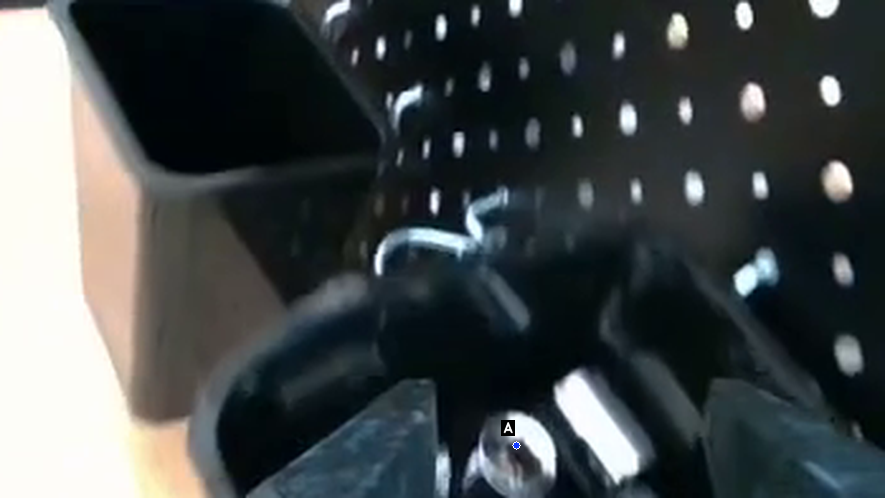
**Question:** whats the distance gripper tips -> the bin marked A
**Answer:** approx. 7.0 centimeters

